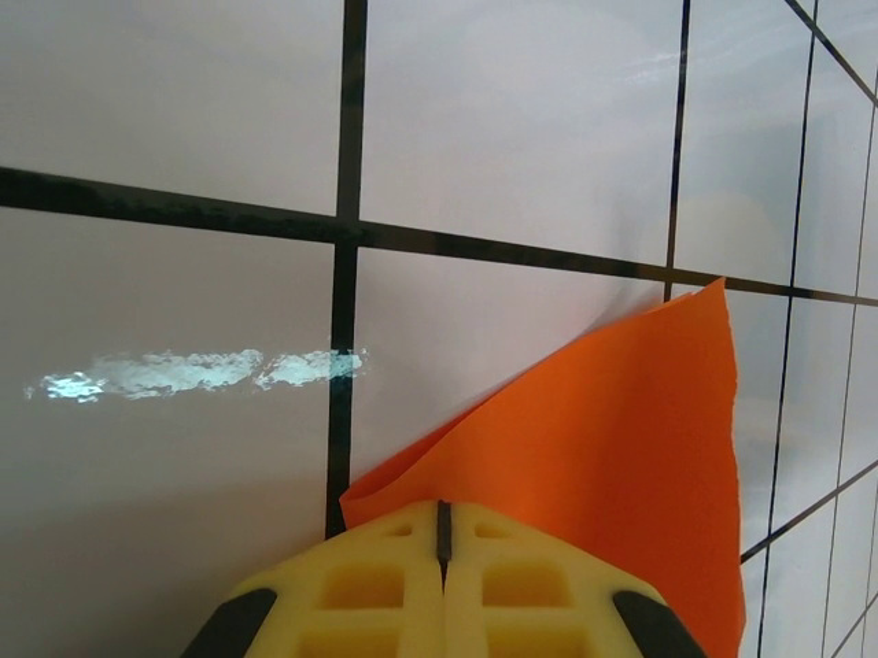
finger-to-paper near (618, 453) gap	5.2 cm
